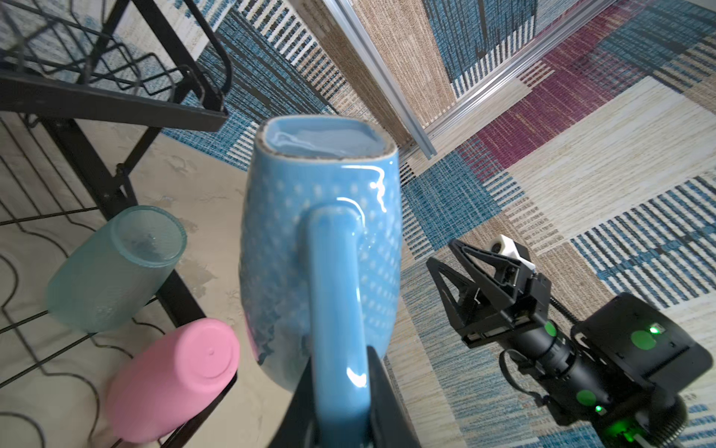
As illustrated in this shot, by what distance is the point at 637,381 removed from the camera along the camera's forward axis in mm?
224

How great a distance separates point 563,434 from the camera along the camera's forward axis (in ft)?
1.57

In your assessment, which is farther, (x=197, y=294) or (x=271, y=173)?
(x=197, y=294)

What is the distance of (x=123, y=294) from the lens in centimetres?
21.5

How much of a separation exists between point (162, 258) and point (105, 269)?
0.04 m

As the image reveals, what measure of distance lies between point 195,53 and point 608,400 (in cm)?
67.8

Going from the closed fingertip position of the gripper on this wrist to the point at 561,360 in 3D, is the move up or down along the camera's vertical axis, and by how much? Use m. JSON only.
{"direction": "down", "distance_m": 0.083}

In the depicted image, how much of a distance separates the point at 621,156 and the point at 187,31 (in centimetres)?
84.5

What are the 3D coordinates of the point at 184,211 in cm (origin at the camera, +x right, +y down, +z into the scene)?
(-26.8, -1.0, 41.6)

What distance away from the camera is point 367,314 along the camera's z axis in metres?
0.09

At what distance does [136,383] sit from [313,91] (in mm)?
523

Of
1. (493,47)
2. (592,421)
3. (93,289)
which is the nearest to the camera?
(93,289)

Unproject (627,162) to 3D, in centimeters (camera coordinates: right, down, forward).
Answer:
(57.6, -10.5, 51.1)

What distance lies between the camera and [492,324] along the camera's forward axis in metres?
0.26

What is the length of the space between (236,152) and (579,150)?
78.1 cm

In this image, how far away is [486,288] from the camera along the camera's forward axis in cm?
26.2

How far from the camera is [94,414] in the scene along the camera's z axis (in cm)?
22.6

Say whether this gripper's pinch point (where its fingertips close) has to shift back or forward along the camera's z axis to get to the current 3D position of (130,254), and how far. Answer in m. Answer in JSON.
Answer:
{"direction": "forward", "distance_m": 0.105}

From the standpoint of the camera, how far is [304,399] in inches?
2.37

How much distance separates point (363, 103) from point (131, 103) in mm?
545

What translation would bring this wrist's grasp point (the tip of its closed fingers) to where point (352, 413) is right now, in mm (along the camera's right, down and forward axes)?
(1, -9, -39)

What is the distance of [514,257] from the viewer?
1.039 feet

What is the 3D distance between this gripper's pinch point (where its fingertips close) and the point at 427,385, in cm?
66.8

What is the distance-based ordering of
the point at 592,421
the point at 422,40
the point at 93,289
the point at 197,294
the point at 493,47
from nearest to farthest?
the point at 93,289
the point at 592,421
the point at 197,294
the point at 422,40
the point at 493,47

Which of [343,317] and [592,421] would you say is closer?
[343,317]

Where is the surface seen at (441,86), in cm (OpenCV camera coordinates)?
(24.7, -31.8, 64.8)

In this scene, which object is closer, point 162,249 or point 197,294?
point 162,249
